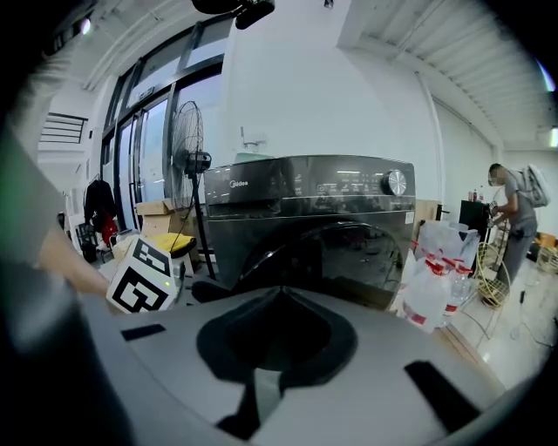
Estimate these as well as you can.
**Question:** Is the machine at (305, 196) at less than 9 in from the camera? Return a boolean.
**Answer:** false

